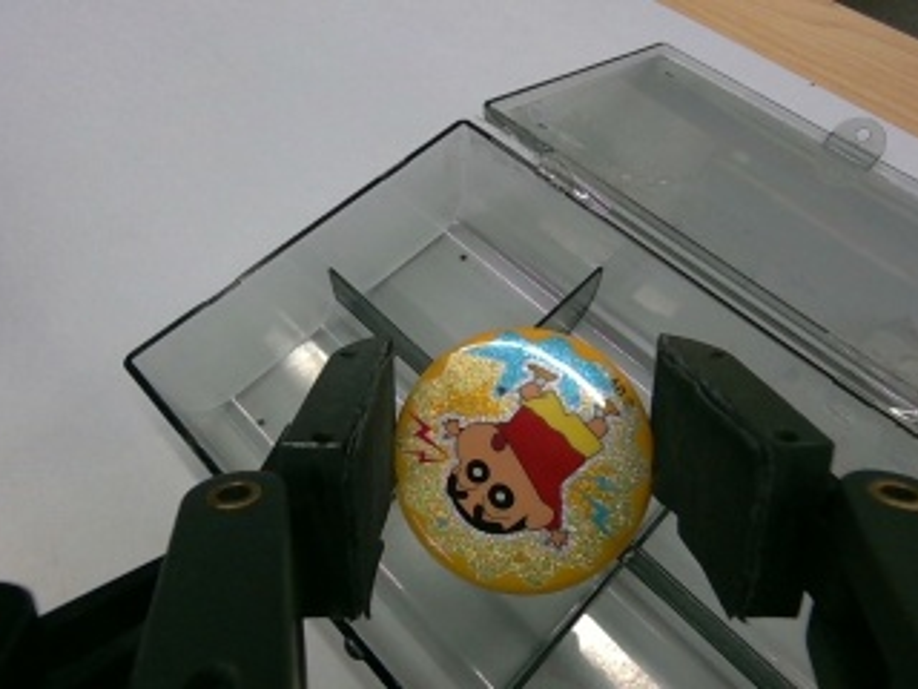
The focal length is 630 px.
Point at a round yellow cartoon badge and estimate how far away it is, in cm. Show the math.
Location: (523, 446)
Endpoints: (397, 460), (649, 460)
Size in pixels = 649 - 397 = 252 px
Physical size ≈ 3.7 cm
Distance = focal length * physical size / size in pixels = 630 * 3.7 / 252 = 9.2 cm
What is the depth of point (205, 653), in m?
0.05
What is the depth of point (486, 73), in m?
0.28
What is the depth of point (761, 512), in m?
0.07
